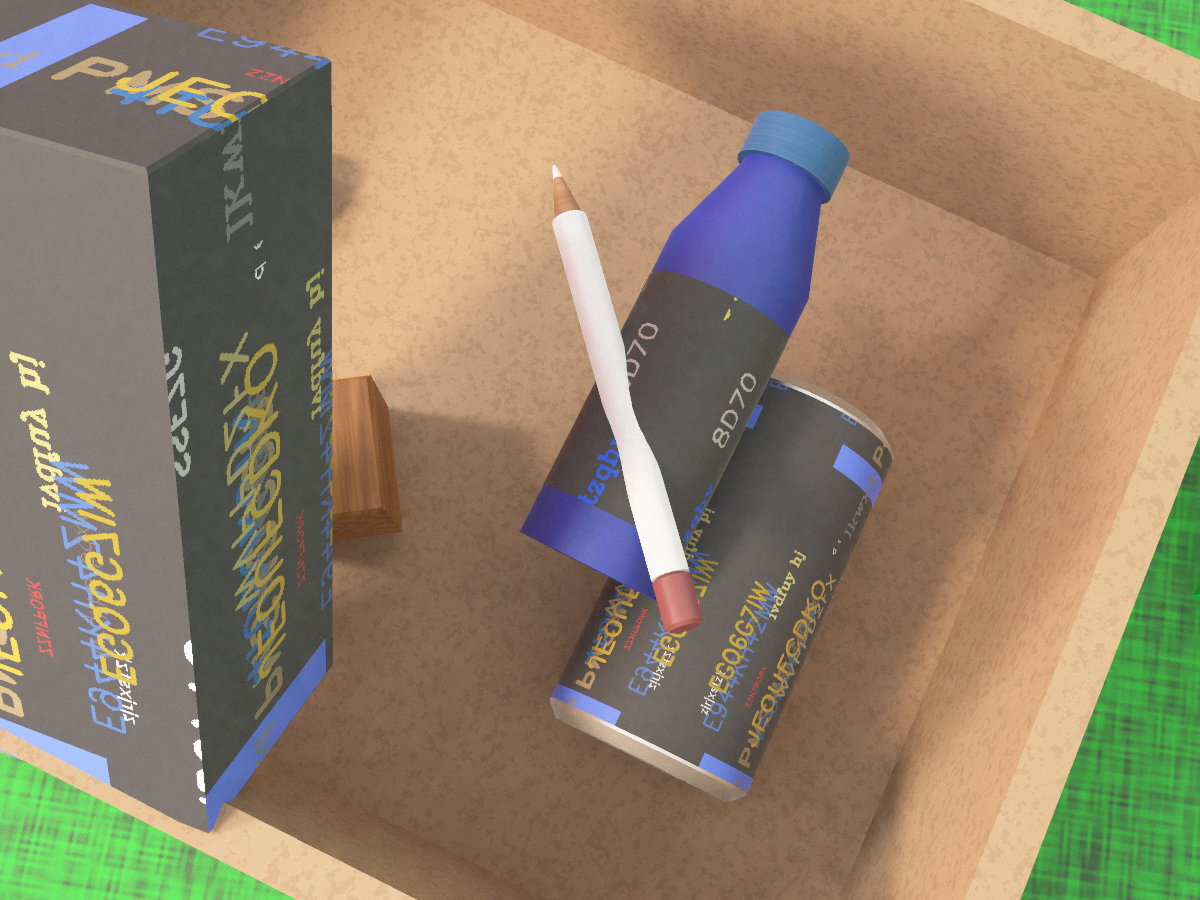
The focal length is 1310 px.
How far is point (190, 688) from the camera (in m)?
0.280
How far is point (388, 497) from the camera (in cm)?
41.4
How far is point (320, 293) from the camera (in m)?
0.281
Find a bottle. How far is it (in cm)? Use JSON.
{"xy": [698, 347], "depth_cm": 35.4}
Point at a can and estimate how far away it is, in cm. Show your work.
Location: (746, 594)
Edge pixels: (641, 760), (819, 388)
Apparent span = sqrt((819 - 641)**2 + (760 - 388)**2) = 412 px
Real span ~ 12.1 cm
Distance = focal length * real span / apparent span = 1310 * 12.1 / 412 = 38.5 cm
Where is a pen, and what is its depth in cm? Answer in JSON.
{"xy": [622, 415], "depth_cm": 35.3}
